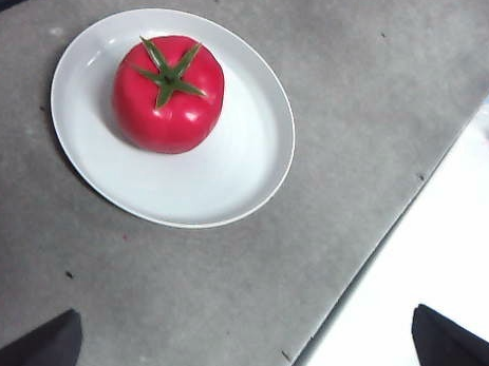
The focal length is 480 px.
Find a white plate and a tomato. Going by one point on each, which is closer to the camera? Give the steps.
White plate: pixel (209, 186), depth ≈ 37.1 cm
Tomato: pixel (169, 80), depth ≈ 32.8 cm
Comparison: 32.8 < 37.1
Closer to the camera: tomato
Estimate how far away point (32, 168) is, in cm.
32.9
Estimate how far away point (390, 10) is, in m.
0.533
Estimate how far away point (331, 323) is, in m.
0.369
